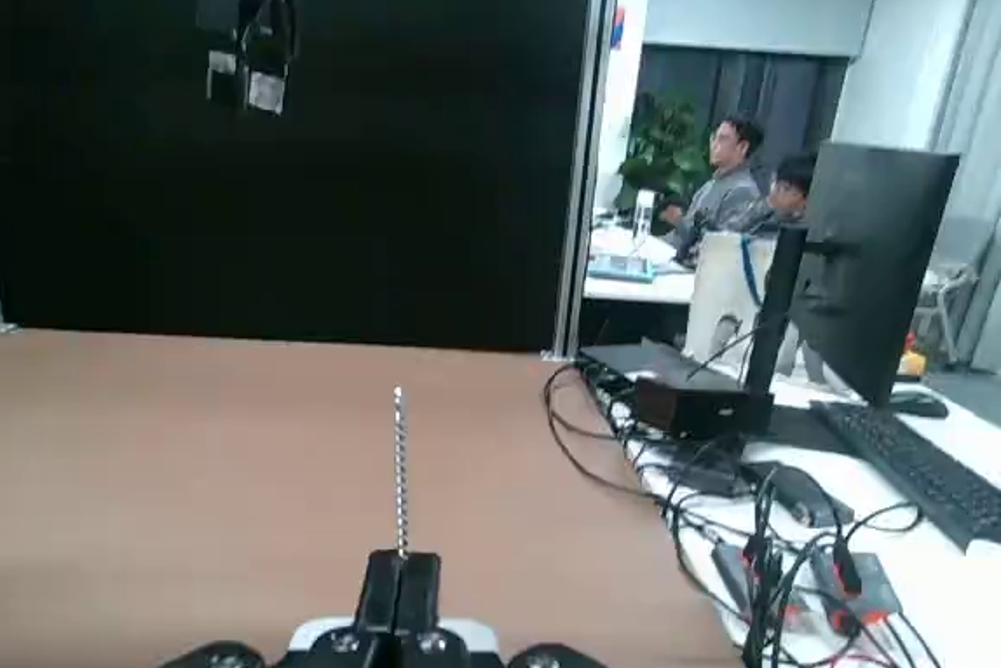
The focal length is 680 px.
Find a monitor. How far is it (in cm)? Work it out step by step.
Position in the image: (879, 199)
Edges: (828, 364), (891, 148)
Span in the image = √((891 − 828)² + (364 − 148)²) = 225 px
Physical span ≈ 30.3 cm
Depth = focal length × physical span / span in the image = 680 × 30.3 / 225 = 91.6 cm
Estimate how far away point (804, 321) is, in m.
1.08
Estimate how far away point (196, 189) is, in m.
1.27
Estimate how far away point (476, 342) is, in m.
1.36
